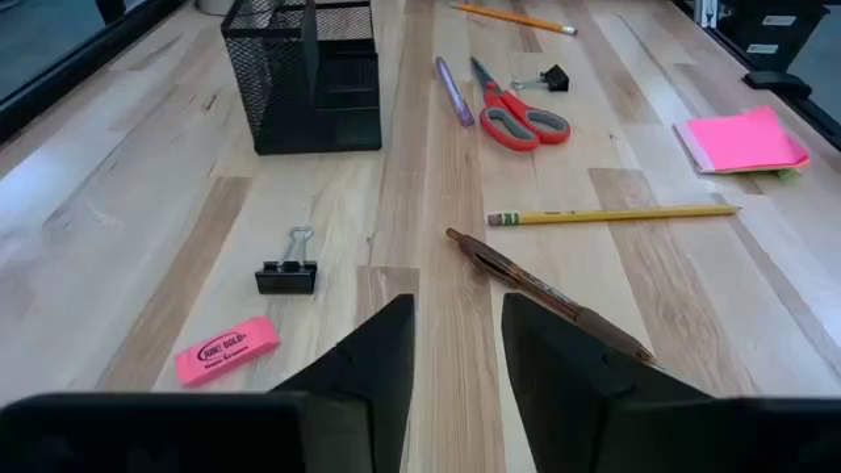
In the wrist cam, what up/down offset separates the end effector's pointing axis from the thin purple pen?
The gripper's vertical error to the thin purple pen, expressed in its own frame, is 1.5 in up.
Which is closer to the hand's fingertips, the red-handled scissors or the yellow pencil seen at column 506, row 218?
Relative to the fingertips, the closer of the red-handled scissors and the yellow pencil seen at column 506, row 218 is the yellow pencil.
How far from the camera would you say the thin purple pen is?
The thin purple pen has a depth from the camera of 16.0 in.
How far across, left or right, is the black binder clip from the jaws?
The horizontal offset in the image from the tool tip to the black binder clip is 3.6 in to the left.
